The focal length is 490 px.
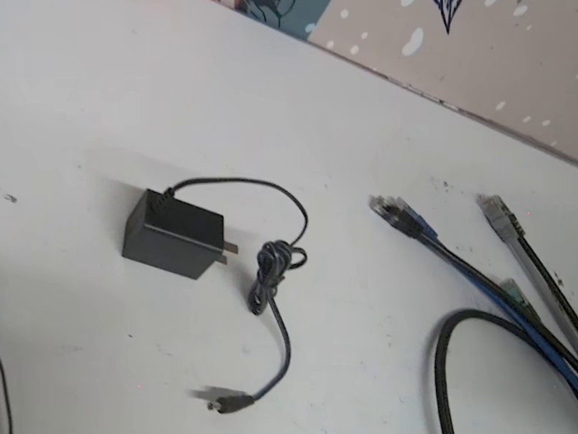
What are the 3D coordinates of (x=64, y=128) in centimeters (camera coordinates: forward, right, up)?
(28.9, -14.0, 5.3)

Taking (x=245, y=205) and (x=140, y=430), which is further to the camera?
(x=245, y=205)

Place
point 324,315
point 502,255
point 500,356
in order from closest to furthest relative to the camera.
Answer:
1. point 324,315
2. point 500,356
3. point 502,255

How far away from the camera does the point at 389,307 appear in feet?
1.277

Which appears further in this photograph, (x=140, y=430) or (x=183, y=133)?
(x=183, y=133)

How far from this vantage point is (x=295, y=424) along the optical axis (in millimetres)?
284

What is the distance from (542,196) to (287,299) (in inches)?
16.54

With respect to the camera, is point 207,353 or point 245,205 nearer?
point 207,353

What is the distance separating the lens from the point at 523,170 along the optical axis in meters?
0.655

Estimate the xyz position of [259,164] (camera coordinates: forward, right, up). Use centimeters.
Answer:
(38.6, -2.6, 3.7)

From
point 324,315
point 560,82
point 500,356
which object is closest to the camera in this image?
point 324,315

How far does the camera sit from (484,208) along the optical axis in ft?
1.815

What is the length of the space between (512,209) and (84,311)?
0.479 meters

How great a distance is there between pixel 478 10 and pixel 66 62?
450 millimetres

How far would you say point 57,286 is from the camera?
0.766ft

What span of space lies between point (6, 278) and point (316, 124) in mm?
306

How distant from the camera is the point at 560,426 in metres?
0.440

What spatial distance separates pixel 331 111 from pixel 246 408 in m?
0.292

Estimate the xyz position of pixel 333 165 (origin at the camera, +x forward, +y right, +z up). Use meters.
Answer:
(0.443, 0.031, 0.039)

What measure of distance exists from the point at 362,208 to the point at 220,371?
0.682ft

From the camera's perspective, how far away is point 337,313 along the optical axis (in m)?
0.353

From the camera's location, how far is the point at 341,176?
1.447 ft

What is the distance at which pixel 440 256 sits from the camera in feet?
1.526
